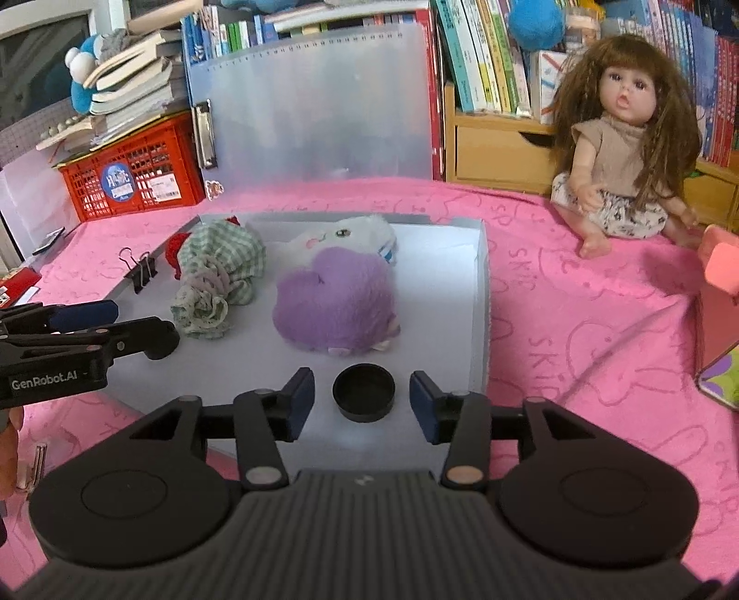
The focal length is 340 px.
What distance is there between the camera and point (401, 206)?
1.192 feet

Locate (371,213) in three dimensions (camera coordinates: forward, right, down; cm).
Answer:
(29.2, 0.6, -6.9)

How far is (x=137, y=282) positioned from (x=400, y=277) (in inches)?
9.32

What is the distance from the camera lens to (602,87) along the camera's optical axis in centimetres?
23.9

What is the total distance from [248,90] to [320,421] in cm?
40.7

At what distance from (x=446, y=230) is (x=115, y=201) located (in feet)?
1.94

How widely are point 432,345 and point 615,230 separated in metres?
0.24

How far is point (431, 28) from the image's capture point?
11.81 inches

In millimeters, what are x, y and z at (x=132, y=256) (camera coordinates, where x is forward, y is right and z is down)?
(364, -294, -47)

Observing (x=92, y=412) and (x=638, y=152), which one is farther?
(x=638, y=152)

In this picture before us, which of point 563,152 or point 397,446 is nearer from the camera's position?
point 397,446

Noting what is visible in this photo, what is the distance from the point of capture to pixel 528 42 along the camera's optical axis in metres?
0.29

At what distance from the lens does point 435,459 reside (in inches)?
6.00

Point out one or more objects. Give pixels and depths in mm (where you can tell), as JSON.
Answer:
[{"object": "pink box", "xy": [721, 319]}, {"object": "long-haired doll", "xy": [624, 153], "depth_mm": 256}]

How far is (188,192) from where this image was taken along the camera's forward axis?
0.46 m

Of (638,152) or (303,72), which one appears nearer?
(638,152)

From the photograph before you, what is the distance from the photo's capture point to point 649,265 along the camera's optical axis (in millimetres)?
246

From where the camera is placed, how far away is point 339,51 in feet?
1.10
